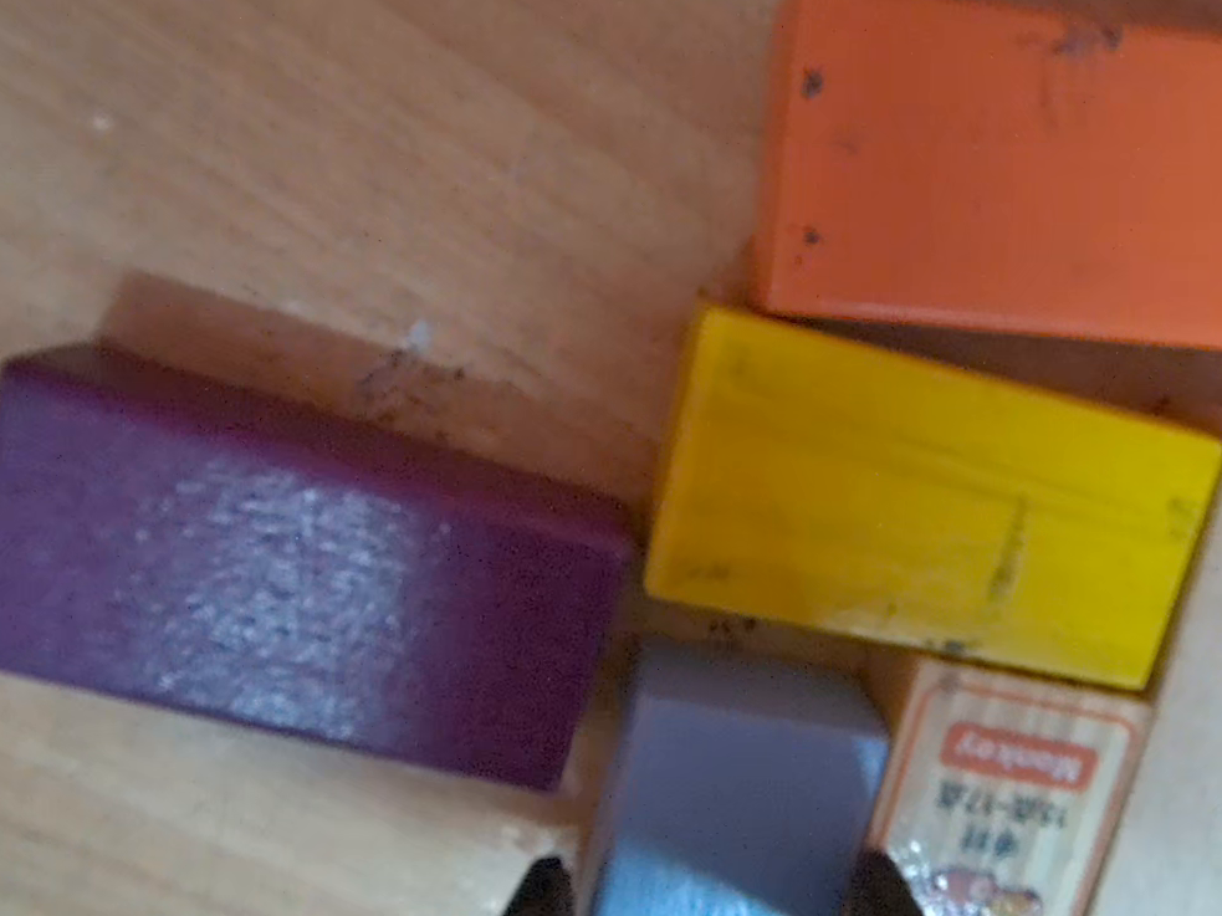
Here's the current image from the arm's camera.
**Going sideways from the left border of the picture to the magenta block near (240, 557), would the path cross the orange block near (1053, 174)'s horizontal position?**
No.

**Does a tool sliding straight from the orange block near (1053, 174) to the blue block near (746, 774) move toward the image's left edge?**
Yes.

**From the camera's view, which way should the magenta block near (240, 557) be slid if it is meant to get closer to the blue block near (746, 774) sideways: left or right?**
Right.

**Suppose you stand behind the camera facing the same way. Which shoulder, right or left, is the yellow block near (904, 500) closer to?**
Right.

